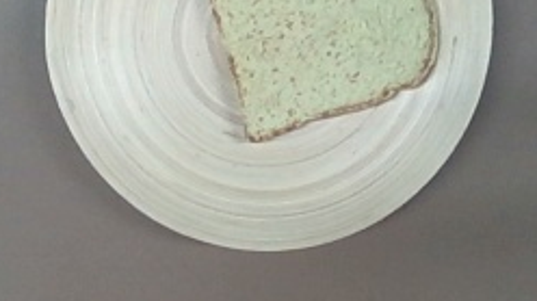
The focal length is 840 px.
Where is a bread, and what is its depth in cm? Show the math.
Pixel: (328, 33)
Edge pixels: (230, 62), (435, 5)
Apparent size = sqrt((435 - 230)**2 + (62 - 5)**2) = 213 px
True size ~ 14.4 cm
Distance = focal length * true size / apparent size = 840 * 14.4 / 213 = 56.8 cm
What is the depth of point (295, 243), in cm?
60.8
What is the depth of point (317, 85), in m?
0.586
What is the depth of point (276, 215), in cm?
60.9
